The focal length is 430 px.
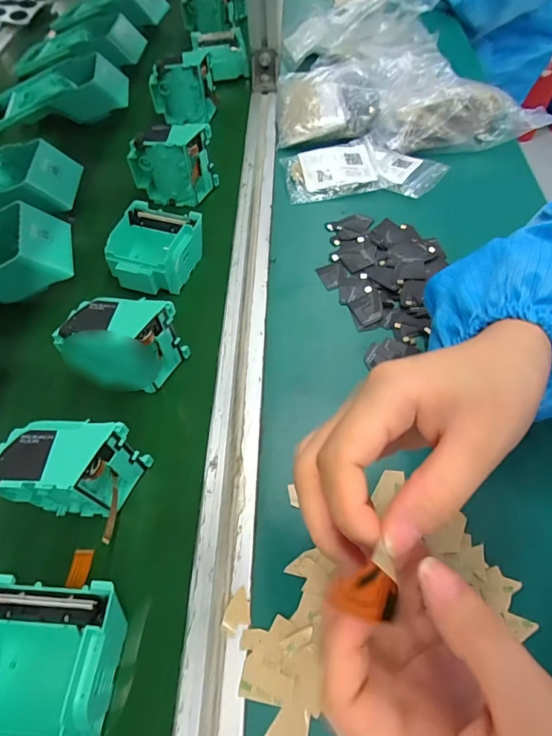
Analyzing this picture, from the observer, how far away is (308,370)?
1.159ft

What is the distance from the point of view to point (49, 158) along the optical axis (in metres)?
0.44

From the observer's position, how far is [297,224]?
0.43 m

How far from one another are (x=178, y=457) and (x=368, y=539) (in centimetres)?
21.0

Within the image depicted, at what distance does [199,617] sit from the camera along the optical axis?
27.0cm

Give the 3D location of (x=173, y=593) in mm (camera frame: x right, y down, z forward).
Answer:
(-69, 152, 304)

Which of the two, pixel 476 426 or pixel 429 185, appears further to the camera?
pixel 429 185

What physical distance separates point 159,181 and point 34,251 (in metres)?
0.15

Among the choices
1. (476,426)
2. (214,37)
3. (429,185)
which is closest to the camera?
(476,426)

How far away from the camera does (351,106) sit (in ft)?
1.56

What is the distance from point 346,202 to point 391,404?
1.149 ft

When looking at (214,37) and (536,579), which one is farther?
(214,37)

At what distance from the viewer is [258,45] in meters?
0.57

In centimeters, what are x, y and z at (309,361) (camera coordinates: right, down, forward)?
(2.8, -0.6, 35.7)

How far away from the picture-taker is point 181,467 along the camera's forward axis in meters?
0.34

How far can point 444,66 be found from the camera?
0.48 m

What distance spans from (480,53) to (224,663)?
1055 mm

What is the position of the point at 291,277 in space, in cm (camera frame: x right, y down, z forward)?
(1.5, -8.7, 39.7)

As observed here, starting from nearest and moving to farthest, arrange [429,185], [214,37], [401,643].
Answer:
[401,643], [429,185], [214,37]

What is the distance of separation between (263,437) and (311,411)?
42 mm

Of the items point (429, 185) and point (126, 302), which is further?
point (429, 185)

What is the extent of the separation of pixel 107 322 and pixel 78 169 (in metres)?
0.27

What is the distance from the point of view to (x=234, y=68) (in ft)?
1.93
